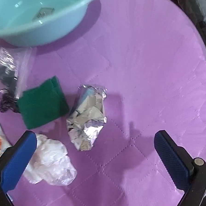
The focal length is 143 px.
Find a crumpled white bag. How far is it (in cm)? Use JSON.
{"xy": [51, 164], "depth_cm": 15.3}
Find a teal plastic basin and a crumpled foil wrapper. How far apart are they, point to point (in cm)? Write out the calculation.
Teal plastic basin: at (36, 1), depth: about 30.0 cm
Crumpled foil wrapper: at (88, 115), depth: about 16.5 cm
Offset across the image: about 30.4 cm
Depth offset = 30.0 - 16.5 = 13.5 cm
Distance = sqrt(offset across the image^2 + depth offset^2) = sqrt(30.4^2 + 13.5^2) = 33.3 cm
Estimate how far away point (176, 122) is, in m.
0.206
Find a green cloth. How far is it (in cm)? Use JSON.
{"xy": [42, 103], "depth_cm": 20.8}
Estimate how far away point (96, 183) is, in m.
0.179
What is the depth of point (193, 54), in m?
0.252
